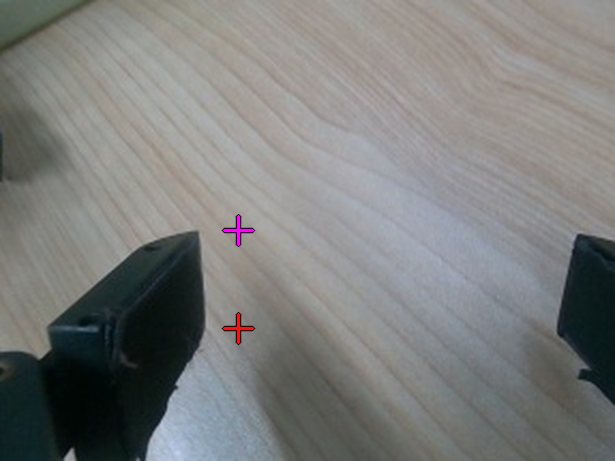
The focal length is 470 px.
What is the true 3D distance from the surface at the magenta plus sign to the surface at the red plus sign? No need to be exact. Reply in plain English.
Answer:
approx 30 mm
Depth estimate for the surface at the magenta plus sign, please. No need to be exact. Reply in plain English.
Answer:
About 139 mm from the camera.
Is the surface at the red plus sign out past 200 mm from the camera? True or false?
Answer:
false
